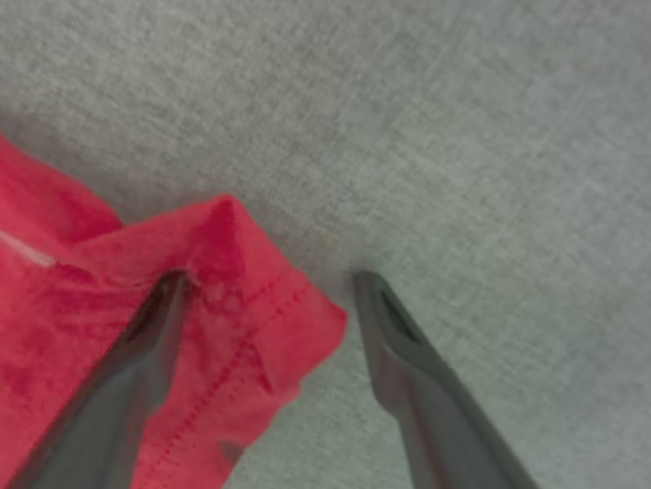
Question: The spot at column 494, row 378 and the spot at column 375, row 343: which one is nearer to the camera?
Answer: the spot at column 375, row 343

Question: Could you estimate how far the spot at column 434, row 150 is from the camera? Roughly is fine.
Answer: roughly 10 cm

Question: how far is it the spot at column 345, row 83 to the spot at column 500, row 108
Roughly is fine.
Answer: roughly 3 cm

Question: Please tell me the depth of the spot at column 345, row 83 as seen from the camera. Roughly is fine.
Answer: roughly 9 cm

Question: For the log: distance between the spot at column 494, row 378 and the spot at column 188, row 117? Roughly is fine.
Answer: roughly 10 cm

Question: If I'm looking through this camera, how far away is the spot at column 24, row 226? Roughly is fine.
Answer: roughly 8 cm

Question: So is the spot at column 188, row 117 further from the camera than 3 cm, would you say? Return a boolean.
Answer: true

